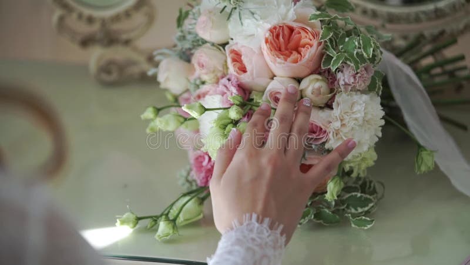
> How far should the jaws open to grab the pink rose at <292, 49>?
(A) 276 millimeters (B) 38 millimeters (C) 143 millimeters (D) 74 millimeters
(D)
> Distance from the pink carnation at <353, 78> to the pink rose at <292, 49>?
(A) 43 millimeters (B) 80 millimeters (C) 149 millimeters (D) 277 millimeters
(B)
